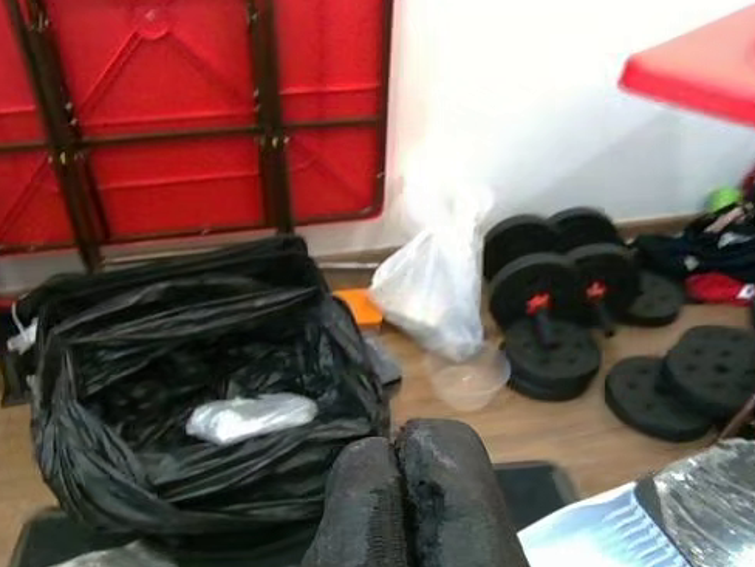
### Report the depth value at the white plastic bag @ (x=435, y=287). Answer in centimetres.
135.8

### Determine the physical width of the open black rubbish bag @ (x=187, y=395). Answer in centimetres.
50.4

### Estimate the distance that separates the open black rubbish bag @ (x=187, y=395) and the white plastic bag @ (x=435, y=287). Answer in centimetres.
57.1

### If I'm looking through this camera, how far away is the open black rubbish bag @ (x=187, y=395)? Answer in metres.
1.098

